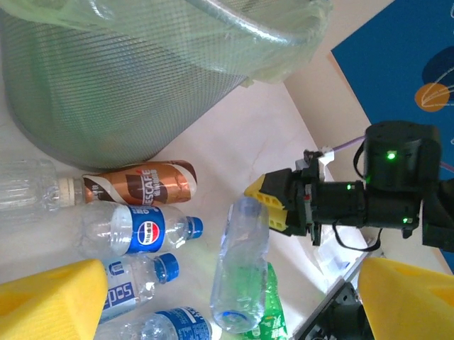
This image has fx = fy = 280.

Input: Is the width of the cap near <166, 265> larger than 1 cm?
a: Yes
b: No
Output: a: Yes
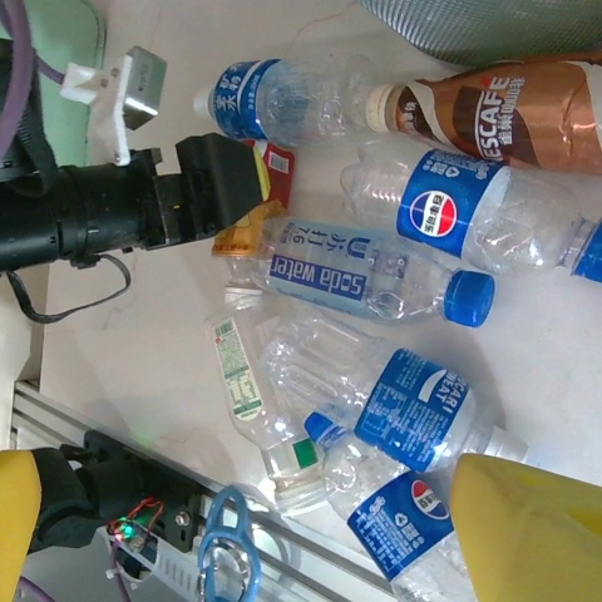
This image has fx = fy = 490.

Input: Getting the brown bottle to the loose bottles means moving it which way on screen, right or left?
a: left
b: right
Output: a: left
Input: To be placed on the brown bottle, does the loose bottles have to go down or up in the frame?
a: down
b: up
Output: b: up
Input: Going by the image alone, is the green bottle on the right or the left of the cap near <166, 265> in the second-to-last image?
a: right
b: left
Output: a: right
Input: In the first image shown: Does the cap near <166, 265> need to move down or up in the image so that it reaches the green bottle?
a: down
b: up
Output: a: down
